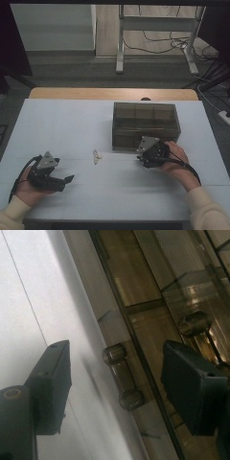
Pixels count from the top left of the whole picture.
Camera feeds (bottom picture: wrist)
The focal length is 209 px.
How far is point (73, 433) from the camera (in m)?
0.112
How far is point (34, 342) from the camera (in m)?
0.117
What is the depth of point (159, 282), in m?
0.109
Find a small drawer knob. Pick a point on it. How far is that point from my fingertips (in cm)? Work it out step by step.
Where the fingertips would meet: pixel (115, 356), depth ≈ 11.2 cm
Small drawer knob: pixel (121, 369), depth ≈ 11.0 cm
Ahead = object depth − fingertip depth = 11.0 − 11.2 = -0.2 cm
Right of the fingertips ≈ 0.3 cm
Down from the fingertips ≈ 0.7 cm
Straight-line distance = √(ahead² + right² + down²) = √((-0.2)² + 0.3² + 0.7²) = 0.8 cm
